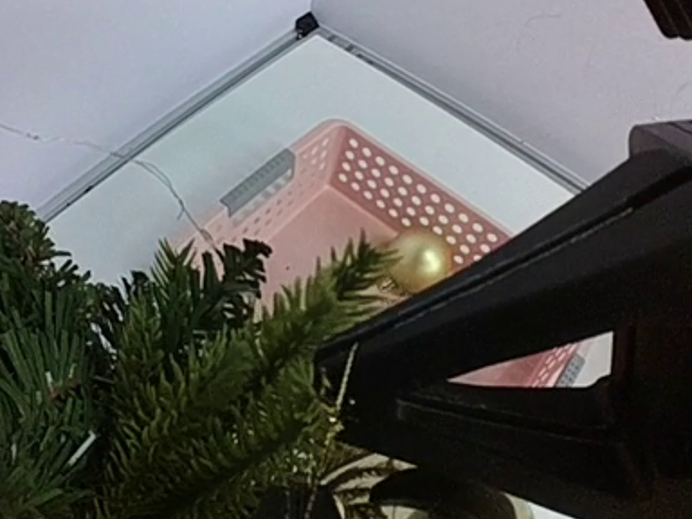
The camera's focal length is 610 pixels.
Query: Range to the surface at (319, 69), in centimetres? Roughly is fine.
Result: Around 71 centimetres.
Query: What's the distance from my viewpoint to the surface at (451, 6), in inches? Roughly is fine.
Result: Looks like 25 inches.
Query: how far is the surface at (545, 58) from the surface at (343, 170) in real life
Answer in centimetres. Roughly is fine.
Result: roughly 26 centimetres
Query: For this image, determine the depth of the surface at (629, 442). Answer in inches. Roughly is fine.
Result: Maybe 4 inches.
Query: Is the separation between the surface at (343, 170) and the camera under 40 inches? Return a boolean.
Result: True
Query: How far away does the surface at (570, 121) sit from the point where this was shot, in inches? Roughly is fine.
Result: The surface at (570, 121) sits about 26 inches away.
